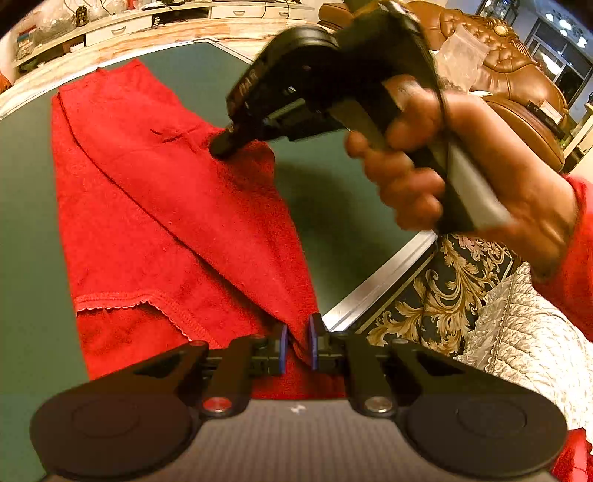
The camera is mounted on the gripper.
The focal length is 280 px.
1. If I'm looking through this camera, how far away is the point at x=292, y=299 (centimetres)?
~18.3 centimetres
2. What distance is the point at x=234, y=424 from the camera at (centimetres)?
~5.2 centimetres
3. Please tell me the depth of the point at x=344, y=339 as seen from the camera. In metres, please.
~0.103 metres
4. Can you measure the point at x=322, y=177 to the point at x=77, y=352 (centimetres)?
~26.4 centimetres
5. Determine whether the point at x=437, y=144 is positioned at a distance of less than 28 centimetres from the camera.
Yes
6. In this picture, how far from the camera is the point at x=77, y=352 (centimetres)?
~13.1 centimetres
